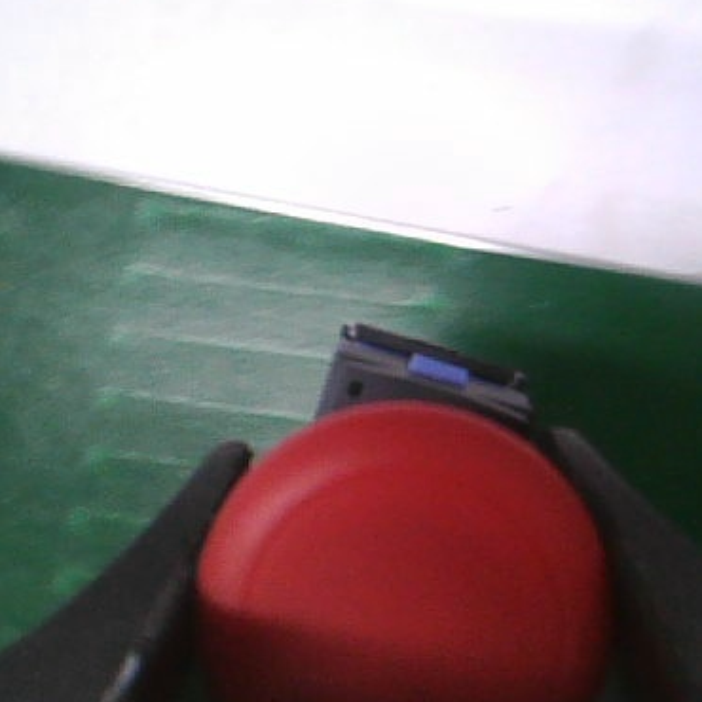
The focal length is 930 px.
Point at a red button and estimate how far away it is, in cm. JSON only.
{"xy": [403, 572], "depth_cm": 8.1}
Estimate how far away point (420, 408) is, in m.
0.090
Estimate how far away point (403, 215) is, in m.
0.288
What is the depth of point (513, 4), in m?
0.287
